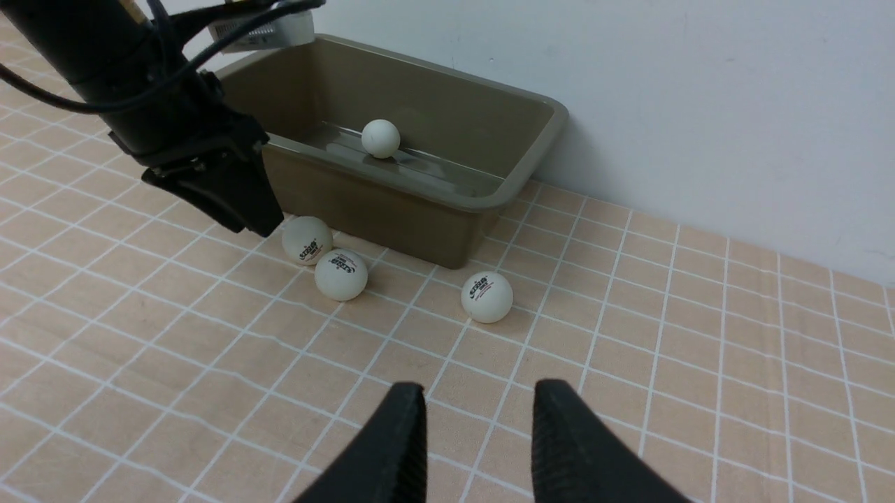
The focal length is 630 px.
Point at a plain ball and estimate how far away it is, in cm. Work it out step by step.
Position in the image: (380, 137)
Edges: (361, 139), (400, 139)
Apparent size = 400 - 361 = 39 px
True size ≈ 3.9 cm
Distance = focal length × true size / apparent size = 630 × 3.9 / 39 = 63.0 cm
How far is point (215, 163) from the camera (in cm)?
38.8
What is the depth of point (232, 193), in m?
0.405
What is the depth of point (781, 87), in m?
0.547
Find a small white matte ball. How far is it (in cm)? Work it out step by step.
Position in the image: (305, 232)
Edges: (288, 256), (324, 222)
Apparent size = √((324 - 288)² + (256 - 222)²) = 50 px
True size ≈ 3.9 cm
Distance = focal length × true size / apparent size = 630 × 3.9 / 50 = 49.1 cm
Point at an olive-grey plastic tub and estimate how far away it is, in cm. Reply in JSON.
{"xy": [417, 201], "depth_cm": 48.7}
